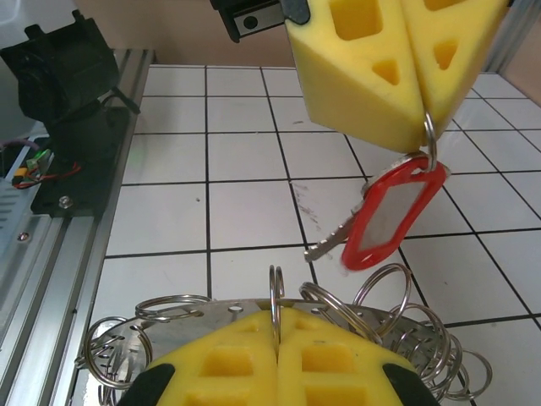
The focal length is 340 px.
lens-to-pixel (x=478, y=25) distance (millimetres) = 68
pixel (x=56, y=377) camera distance (millimetres) = 245
pixel (x=150, y=233) z-depth (millimetres) = 341
pixel (x=85, y=56) distance to camera (millimetres) = 316
camera-nearest of pixel (x=131, y=89) and pixel (x=76, y=309) = pixel (x=76, y=309)
